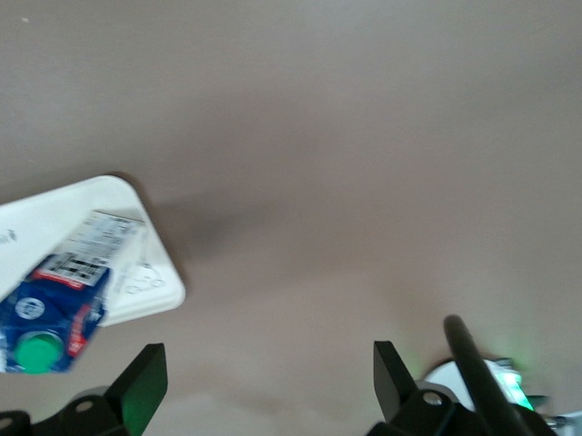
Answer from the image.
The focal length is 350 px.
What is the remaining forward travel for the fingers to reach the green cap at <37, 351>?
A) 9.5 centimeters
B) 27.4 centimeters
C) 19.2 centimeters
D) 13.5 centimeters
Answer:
D
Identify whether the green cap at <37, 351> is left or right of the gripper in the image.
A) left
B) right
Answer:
A
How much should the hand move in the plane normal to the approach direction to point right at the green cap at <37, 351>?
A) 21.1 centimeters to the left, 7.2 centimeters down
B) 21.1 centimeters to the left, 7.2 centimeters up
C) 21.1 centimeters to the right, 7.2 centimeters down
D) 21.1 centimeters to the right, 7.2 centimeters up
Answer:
A
